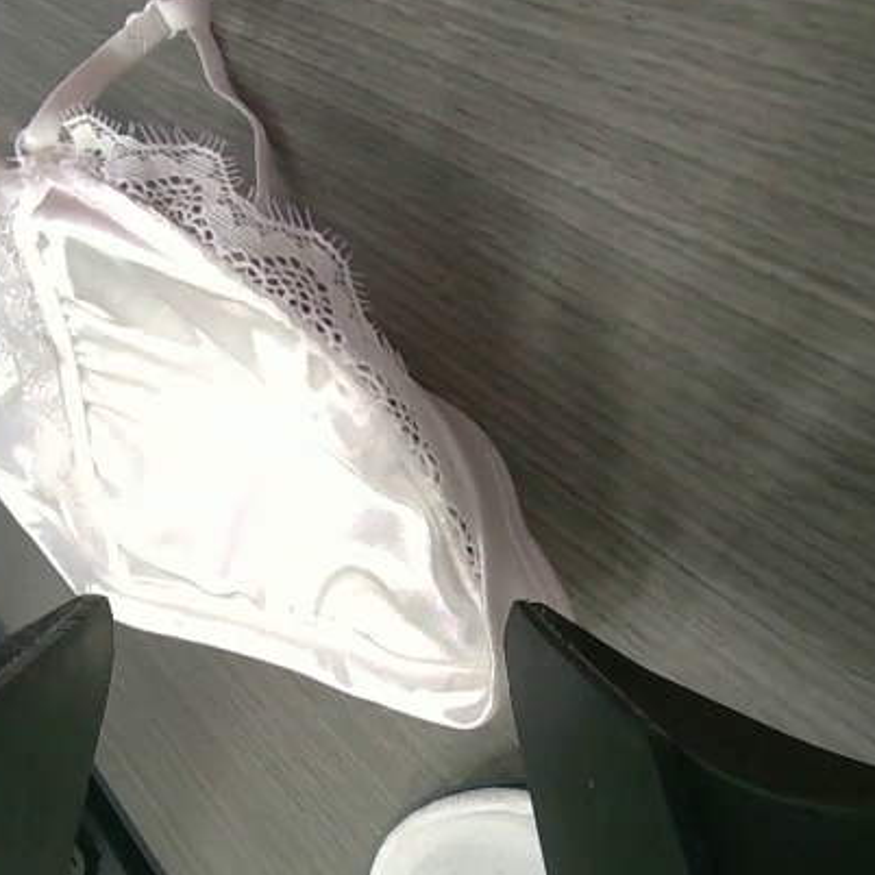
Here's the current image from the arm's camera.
the white bra forward distance from tips along the tool axis - 4.8 cm
L/R of the white bra w.r.t. gripper - left
claw tip to the thin strap distance - 15.8 cm
